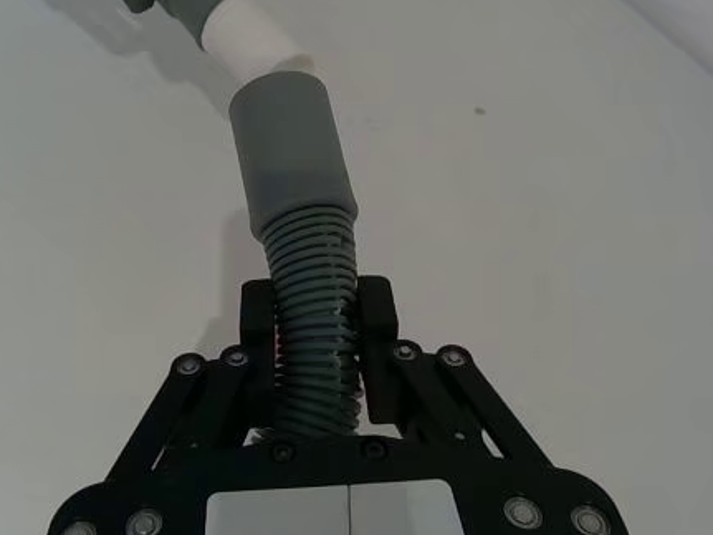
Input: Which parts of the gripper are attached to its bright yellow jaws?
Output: The gripper's jaws are not bright yellow; they are black and are attached to black linkage arms.
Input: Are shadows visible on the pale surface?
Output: Yes, shadows are visible on the pale surface.
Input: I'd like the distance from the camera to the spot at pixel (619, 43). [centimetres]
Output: 36.8 cm.
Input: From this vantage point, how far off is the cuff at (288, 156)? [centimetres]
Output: 16.5 cm.
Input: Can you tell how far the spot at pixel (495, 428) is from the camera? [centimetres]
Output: 13.7 cm.
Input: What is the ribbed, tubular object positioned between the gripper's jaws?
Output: It is a flexible corrugated hose.
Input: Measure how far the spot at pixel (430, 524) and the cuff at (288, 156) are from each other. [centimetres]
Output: 9.5 cm.
